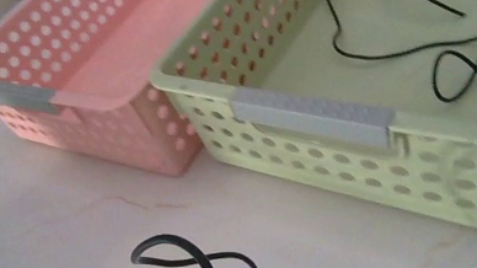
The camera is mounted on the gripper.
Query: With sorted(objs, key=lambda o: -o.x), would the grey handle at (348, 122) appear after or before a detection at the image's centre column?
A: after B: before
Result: B: before
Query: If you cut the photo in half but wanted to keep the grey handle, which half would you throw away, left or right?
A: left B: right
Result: A: left
